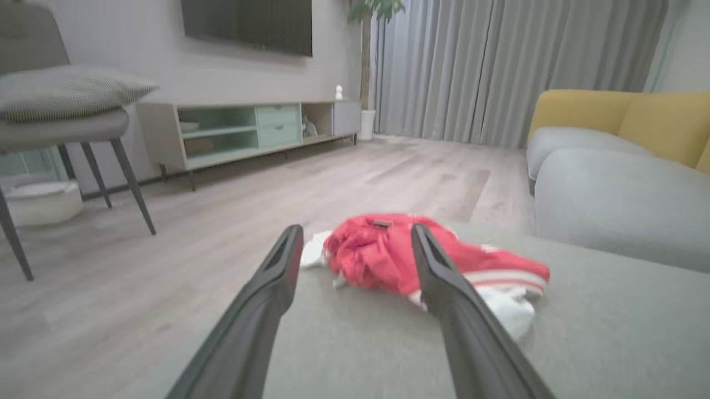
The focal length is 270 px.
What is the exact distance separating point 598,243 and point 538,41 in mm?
3324

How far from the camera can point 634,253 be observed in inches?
20.29

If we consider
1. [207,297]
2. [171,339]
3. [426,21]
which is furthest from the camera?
[426,21]

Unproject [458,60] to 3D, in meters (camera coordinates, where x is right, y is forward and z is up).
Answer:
(1.259, 3.268, 1.859)

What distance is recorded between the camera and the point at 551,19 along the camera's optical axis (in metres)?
2.725

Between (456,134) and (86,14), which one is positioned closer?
(86,14)

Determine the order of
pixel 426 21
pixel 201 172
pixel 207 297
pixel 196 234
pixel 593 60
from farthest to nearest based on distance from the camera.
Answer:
1. pixel 426 21
2. pixel 593 60
3. pixel 201 172
4. pixel 196 234
5. pixel 207 297

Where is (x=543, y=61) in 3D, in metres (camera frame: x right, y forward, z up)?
(2.056, 2.880, 1.653)

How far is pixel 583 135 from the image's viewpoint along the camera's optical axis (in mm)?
1765

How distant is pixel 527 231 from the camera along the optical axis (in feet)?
4.076

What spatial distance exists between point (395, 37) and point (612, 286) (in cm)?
401.5

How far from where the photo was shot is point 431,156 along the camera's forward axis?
2.702 meters

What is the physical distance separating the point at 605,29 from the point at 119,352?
4.215 metres

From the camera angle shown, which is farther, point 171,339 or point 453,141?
point 453,141

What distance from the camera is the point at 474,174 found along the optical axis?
2.119 meters

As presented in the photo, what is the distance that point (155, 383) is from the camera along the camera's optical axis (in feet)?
0.663

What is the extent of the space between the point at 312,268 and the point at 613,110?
2.927 meters

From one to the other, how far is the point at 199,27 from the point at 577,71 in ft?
11.578

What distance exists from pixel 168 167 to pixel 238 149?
0.460 meters

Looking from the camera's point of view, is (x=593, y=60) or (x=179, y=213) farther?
(x=593, y=60)

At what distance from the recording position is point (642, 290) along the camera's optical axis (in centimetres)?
29.0

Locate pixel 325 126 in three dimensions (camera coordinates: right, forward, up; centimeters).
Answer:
(-29.2, 268.9, 85.4)

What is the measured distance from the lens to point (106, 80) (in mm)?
907
